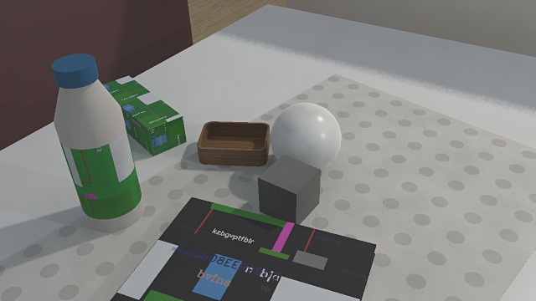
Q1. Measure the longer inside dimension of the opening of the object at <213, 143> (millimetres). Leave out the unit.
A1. 64

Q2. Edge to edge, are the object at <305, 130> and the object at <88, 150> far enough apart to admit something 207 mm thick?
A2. No

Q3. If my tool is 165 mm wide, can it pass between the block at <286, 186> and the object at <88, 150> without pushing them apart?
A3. No

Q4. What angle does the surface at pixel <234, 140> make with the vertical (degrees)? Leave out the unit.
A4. 89

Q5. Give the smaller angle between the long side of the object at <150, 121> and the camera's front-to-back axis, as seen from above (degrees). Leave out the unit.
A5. 38

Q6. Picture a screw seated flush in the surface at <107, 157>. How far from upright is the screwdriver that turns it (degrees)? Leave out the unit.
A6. 90

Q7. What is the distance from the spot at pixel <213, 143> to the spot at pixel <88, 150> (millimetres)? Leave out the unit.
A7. 167

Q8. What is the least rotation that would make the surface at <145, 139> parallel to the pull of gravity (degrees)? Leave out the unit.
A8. 1

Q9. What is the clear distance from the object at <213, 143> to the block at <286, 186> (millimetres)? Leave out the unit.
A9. 40

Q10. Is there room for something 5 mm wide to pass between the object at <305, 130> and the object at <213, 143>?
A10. Yes

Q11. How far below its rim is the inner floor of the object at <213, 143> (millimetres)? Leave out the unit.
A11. 17

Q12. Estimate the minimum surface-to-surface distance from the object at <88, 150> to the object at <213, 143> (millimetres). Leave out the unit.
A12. 71

